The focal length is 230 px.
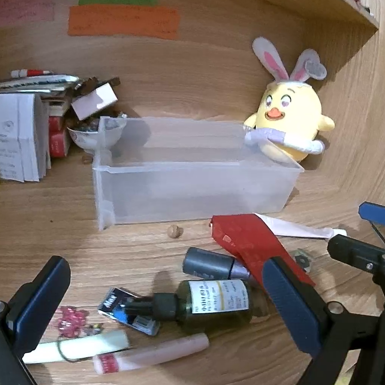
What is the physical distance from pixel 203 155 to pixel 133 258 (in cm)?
24.5

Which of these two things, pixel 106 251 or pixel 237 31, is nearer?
pixel 106 251

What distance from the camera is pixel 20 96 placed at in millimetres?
214

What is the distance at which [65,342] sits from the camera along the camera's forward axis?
11.9 cm

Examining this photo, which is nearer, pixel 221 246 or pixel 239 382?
pixel 239 382

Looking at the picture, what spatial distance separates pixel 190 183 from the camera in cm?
24.3

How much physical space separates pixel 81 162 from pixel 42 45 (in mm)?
242

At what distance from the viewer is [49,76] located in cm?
27.0

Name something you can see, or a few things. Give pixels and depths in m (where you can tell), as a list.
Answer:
- blue sachet (129, 311): 0.148 m
- grey-capped bottle (208, 264): 0.198 m
- clear plastic bin (193, 175)
- pink lip tube (155, 354): 0.130 m
- white stick (83, 348): 0.120 m
- pale pink tube (299, 230): 0.282 m

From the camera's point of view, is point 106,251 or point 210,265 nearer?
point 210,265

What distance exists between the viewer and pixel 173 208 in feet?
0.851

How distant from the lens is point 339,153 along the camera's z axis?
420 mm

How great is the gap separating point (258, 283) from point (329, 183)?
0.380m

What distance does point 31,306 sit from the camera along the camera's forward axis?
0.061 metres

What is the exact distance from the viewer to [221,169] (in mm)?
242

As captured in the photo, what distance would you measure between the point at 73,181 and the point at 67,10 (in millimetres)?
319

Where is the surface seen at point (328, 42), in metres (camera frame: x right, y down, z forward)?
(0.318, -0.333, 0.375)

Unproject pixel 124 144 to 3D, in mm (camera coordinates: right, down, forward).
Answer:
(-107, -77, 351)
